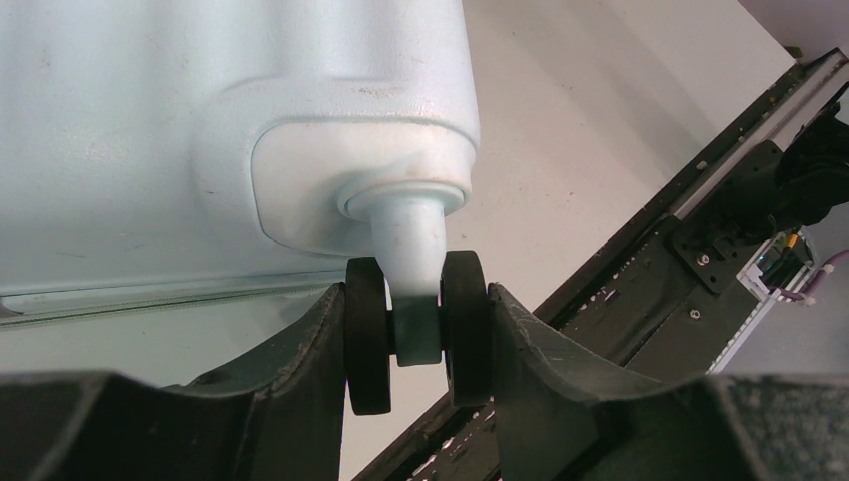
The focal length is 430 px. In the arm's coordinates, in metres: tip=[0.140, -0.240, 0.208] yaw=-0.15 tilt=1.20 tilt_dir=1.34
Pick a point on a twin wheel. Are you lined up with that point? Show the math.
Twin wheel: pixel (417, 336)
Spot straight below the gripper: (422, 293)
Error right in the picture ≈ -0.004 m
Error up in the picture ≈ -0.016 m
Picture right, in the arm's axes = (cos(yaw), sin(yaw)) = (cos(-0.15), sin(-0.15)) = (0.989, -0.149)
Picture up, in the arm's axes = (-sin(yaw), cos(yaw)) = (0.149, 0.989)
Move = error right × picture right + error up × picture up = -0.004 × (0.989, -0.149) + (-0.016) × (0.149, 0.989) = (-0.006, -0.015) m
New position = tip + move = (0.140, -0.240) + (-0.006, -0.015) = (0.134, -0.255) m
Length of the move = √((-0.006)² + (-0.015)²) = 0.016 m
Lined up (within 0.02 m)? 0.016 < 0.02, so yes
